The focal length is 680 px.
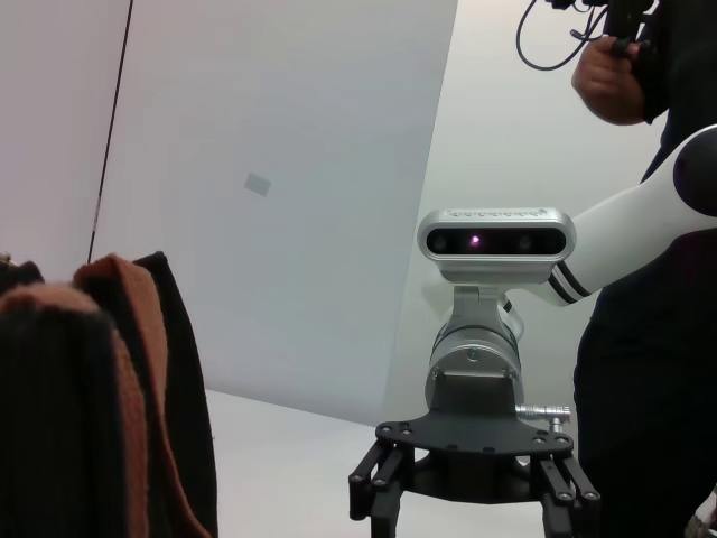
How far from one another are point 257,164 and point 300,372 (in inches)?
12.66

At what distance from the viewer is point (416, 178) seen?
0.994 metres

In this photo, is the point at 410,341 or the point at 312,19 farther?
the point at 410,341

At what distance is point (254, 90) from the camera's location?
1004mm

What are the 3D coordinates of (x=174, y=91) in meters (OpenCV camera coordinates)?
(-0.261, -0.267, 1.015)

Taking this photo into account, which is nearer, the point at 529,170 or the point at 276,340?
the point at 276,340

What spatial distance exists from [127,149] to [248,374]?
0.385m

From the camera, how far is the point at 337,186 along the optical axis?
1009 mm

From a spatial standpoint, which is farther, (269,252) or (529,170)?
(529,170)

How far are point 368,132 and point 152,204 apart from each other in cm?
34.2

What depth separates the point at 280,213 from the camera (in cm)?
102.2

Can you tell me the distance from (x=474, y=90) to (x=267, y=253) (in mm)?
977

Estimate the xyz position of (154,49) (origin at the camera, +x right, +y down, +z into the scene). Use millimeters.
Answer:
(-289, -326, 1010)

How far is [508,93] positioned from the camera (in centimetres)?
177.0

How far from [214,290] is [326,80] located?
35.6 centimetres

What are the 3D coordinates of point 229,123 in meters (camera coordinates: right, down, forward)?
(-0.181, -0.220, 1.014)

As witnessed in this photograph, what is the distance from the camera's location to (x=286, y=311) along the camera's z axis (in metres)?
1.035

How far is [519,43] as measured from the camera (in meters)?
1.750

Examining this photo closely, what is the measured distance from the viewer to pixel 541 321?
186.5 centimetres

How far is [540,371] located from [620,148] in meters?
0.624

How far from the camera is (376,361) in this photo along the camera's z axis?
3.366 feet
